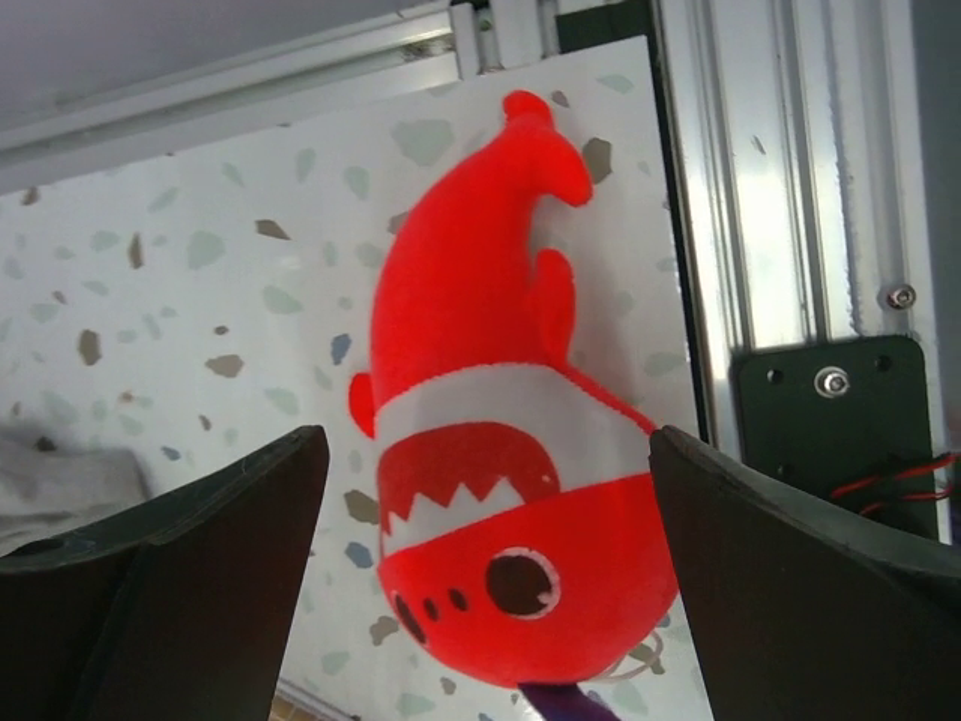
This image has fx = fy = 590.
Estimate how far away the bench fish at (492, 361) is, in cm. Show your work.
Real size: about 18.7 cm
Edge pixels: (459, 163), (548, 684)
Size in the image = sqrt((548 - 459)^2 + (684 - 163)^2) = 529 px
Depth = focal length * real size / size in the image = 590 * 18.7 / 529 = 20.9 cm
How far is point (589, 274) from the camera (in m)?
0.258
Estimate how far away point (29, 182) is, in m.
0.307
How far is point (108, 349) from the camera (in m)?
0.309
